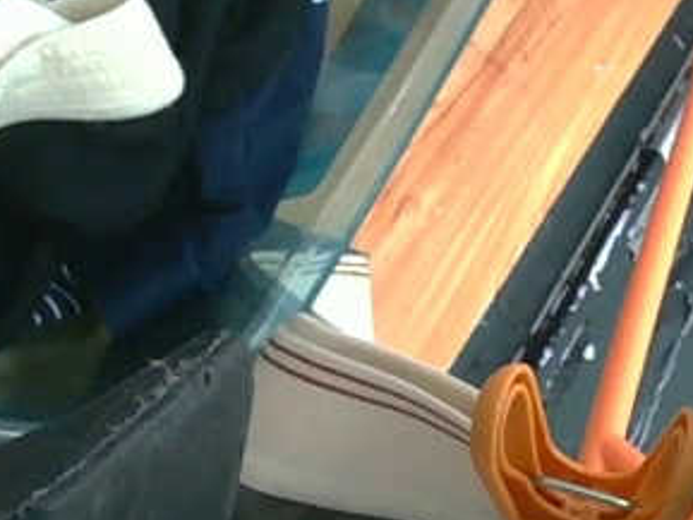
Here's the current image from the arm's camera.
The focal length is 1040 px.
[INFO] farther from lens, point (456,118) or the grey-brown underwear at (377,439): point (456,118)
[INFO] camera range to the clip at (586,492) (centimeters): 15.3
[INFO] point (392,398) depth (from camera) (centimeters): 19.9
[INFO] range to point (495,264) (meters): 0.449
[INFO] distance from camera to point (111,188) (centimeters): 29.0
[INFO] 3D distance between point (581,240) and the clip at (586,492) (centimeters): 34.5
